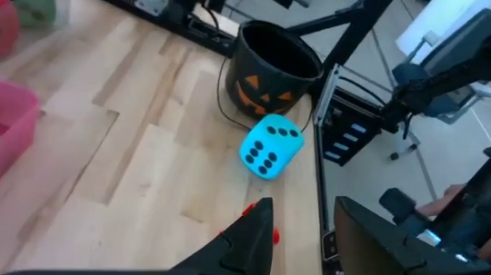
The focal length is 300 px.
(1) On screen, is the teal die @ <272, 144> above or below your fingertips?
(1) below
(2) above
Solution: 2
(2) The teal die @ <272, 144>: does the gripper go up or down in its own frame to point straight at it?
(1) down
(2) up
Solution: 1
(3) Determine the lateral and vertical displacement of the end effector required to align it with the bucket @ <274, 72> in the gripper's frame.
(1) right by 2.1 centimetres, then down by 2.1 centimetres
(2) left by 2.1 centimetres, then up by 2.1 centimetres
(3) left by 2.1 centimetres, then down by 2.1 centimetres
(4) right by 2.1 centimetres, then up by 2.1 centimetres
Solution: 2
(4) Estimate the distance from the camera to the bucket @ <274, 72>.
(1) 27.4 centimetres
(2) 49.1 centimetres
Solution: 2
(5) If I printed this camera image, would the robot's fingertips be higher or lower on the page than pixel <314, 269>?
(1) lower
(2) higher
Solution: 2
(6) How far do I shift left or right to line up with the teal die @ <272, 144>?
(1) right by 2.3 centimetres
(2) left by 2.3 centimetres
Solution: 2
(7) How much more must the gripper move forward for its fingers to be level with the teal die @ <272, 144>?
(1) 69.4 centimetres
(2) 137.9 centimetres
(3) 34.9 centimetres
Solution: 3
